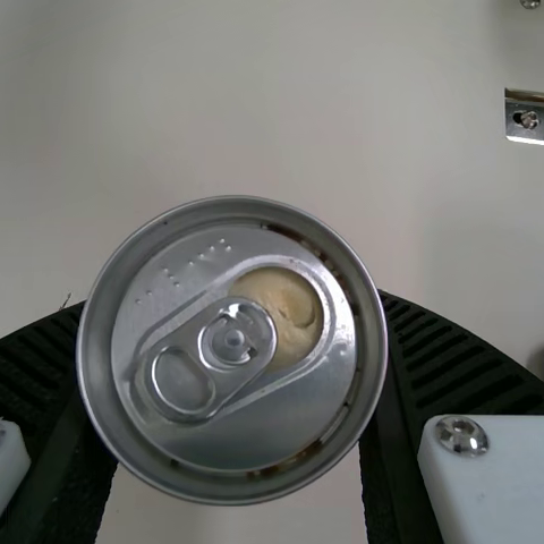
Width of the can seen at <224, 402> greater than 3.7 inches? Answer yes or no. No.
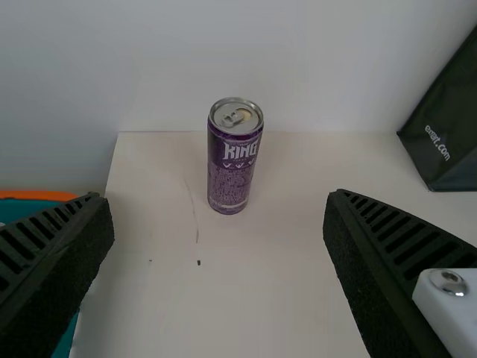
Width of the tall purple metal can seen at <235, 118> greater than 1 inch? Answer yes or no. Yes.
